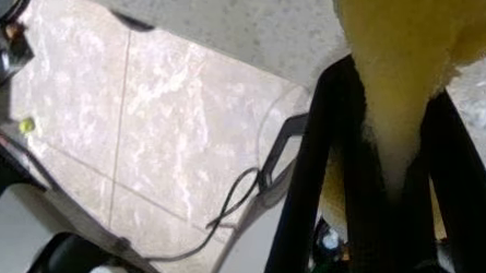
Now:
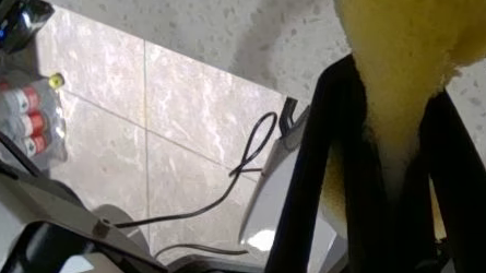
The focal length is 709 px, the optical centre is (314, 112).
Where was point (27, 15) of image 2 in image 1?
[7, 58]
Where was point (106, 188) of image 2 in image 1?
hidden
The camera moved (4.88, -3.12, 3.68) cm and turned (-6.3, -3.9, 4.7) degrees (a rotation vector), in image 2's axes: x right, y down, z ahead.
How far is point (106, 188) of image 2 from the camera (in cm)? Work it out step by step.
Match in image 1: hidden, so can't triangulate
Depth ≈ 189.8 cm
